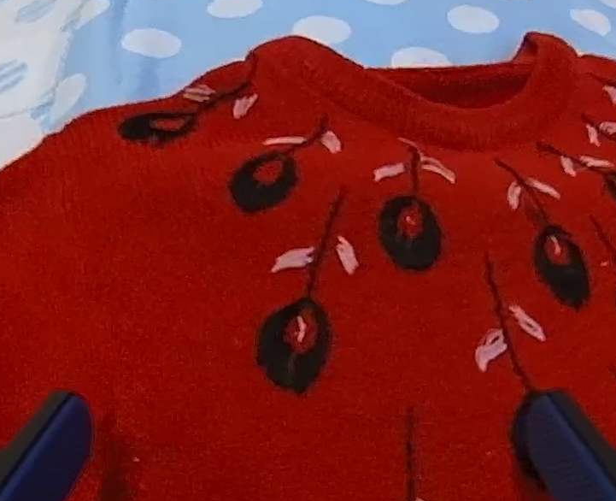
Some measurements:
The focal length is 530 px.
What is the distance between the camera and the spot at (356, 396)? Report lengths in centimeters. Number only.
13.6

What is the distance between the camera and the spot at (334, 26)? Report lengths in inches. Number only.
10.2

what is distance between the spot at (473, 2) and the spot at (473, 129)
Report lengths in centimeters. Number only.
13.5

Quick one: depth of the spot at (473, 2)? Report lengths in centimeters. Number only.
28.2

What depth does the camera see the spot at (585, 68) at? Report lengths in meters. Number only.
0.233

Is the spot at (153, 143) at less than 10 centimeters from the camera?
nope

